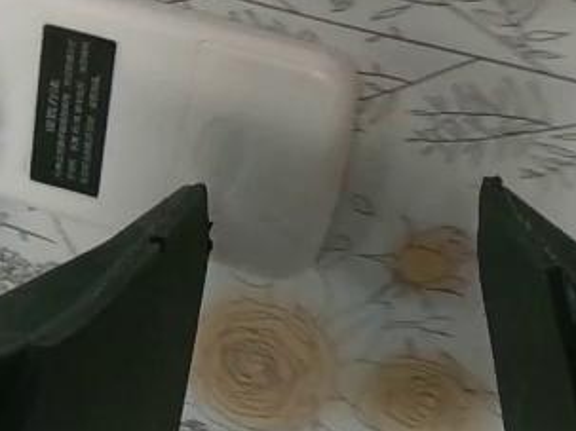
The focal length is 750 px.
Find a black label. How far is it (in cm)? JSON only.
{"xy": [76, 61], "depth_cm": 16.0}
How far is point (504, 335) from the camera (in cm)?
12.2
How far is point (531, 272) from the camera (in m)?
0.104
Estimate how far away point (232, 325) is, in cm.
19.1
